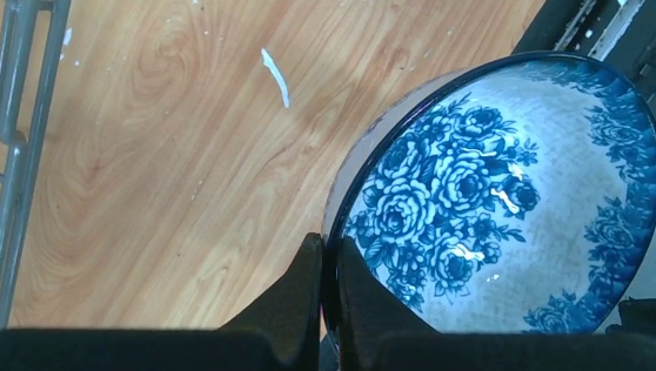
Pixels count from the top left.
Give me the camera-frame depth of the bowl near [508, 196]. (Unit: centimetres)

That's 19.3 centimetres.

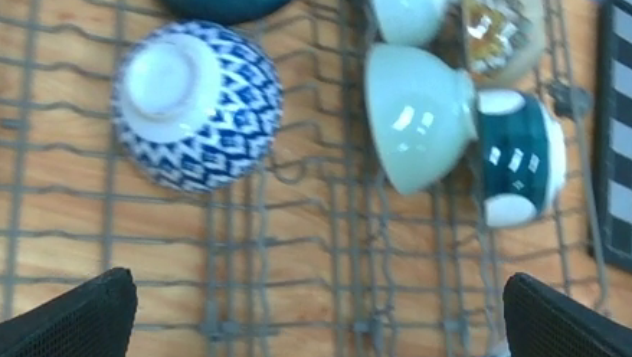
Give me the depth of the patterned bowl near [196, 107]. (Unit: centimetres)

That's 37.1 centimetres.

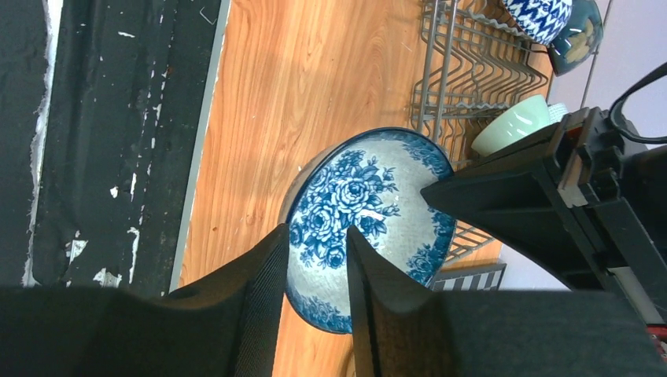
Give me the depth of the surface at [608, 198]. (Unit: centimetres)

That's 12.3 centimetres.

